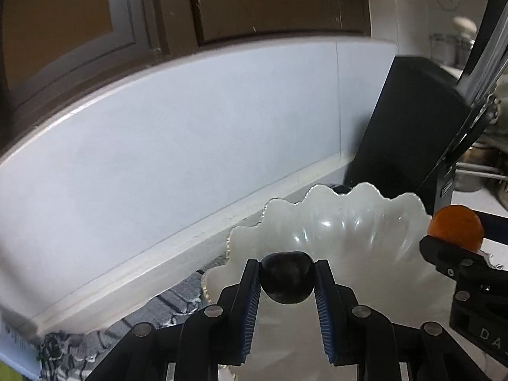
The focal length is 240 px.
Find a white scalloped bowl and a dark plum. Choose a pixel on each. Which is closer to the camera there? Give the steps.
White scalloped bowl: pixel (368, 221), depth ≈ 29.3 cm
Dark plum: pixel (288, 278), depth ≈ 11.0 cm
Comparison: 11.0 < 29.3
Closer to the camera: dark plum
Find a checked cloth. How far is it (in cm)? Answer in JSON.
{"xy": [164, 311], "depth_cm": 24.9}
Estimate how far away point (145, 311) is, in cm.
24.7
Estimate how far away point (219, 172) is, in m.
0.279
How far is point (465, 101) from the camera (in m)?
0.174
